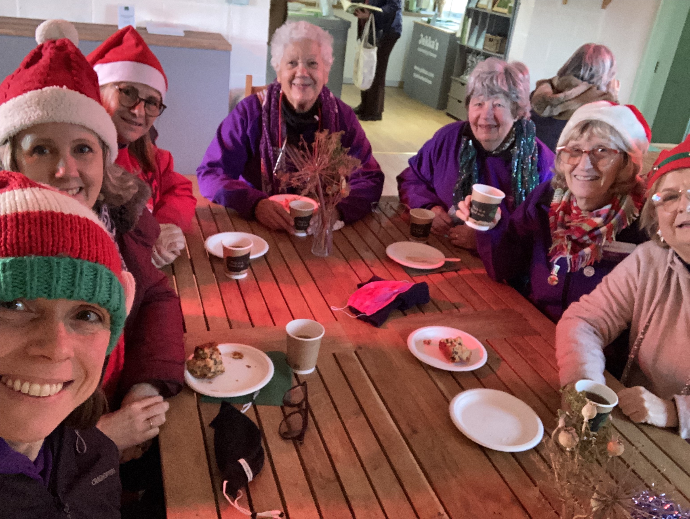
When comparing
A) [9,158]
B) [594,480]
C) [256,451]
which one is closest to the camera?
[594,480]

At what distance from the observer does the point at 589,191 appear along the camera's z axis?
1.82 m

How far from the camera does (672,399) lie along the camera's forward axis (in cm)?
137

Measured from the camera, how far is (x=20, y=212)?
705 mm

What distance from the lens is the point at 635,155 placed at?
1.78m

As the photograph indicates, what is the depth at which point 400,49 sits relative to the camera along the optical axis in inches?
319

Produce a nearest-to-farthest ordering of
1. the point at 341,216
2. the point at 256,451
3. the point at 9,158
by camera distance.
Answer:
the point at 256,451 < the point at 9,158 < the point at 341,216

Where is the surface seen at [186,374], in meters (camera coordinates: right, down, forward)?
(-0.37, 0.27, 1.34)

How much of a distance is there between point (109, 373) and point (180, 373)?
159mm

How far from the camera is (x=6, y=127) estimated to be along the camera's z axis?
1.28m

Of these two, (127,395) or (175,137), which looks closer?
(127,395)

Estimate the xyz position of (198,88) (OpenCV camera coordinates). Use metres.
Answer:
(-0.95, -1.11, 3.74)

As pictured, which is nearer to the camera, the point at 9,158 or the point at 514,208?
the point at 9,158

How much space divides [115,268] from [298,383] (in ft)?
2.16

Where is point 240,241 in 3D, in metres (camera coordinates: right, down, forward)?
(-0.38, -0.06, 2.06)

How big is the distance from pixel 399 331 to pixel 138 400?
28.2 inches

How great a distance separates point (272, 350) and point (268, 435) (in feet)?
0.97

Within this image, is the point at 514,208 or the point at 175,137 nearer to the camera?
the point at 514,208

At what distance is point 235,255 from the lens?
1.77 metres

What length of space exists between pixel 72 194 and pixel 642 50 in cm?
641

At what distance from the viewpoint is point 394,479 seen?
1.13m

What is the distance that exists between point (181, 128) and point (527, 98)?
7.59ft

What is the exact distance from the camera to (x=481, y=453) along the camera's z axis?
1.22 meters
